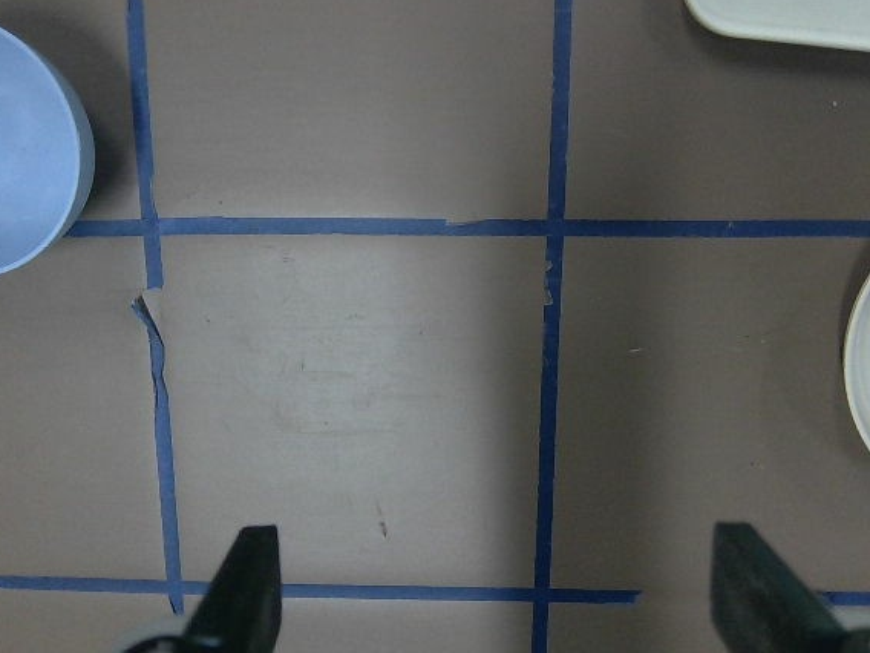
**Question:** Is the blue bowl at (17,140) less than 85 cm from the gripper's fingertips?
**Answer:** Yes.

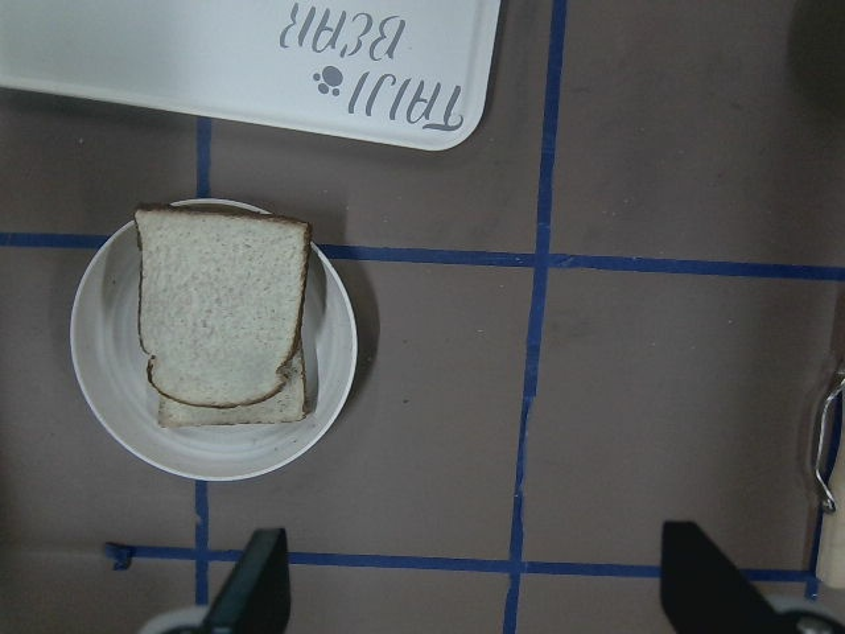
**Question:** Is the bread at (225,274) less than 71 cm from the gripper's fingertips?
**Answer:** Yes.

